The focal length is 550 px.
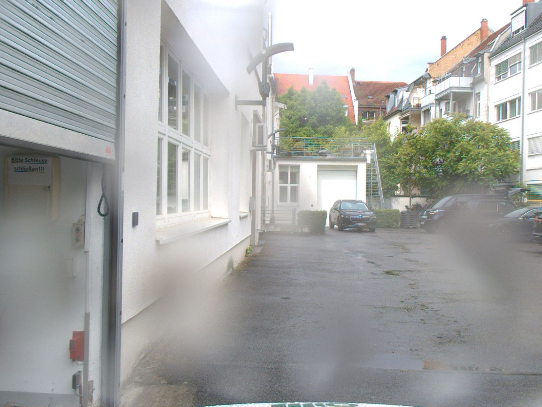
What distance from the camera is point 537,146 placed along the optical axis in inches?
1461

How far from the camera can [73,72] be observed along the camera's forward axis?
3.04 m

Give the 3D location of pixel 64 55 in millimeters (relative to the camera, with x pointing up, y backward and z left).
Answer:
(750, -2943, 1098)

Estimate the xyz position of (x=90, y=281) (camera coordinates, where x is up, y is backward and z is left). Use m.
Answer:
(-0.51, -3.82, 1.25)

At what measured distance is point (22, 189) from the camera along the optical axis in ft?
12.3

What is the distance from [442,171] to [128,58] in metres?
39.1

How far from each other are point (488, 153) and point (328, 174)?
37.7ft

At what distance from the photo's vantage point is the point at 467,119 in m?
46.8

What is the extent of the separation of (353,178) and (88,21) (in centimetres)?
3121

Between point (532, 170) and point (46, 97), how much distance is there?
39815 mm

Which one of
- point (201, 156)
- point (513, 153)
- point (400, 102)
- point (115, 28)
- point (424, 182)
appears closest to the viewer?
point (115, 28)

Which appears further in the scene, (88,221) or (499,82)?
(499,82)

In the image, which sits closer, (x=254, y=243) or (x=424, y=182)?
(x=254, y=243)

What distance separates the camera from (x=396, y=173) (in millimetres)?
38947

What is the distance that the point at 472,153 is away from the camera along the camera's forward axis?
37.5m

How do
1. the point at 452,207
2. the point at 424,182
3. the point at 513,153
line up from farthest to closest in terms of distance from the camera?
the point at 424,182 → the point at 513,153 → the point at 452,207

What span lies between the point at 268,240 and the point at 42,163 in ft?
50.2

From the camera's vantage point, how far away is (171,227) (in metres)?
6.58

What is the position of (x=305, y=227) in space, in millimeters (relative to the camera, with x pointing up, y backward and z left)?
(-907, -21849, -1364)

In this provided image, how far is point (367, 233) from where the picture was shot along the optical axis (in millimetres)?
24160

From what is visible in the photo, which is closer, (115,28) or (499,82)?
(115,28)

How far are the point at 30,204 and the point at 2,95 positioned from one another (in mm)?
1546

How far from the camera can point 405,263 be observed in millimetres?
13073
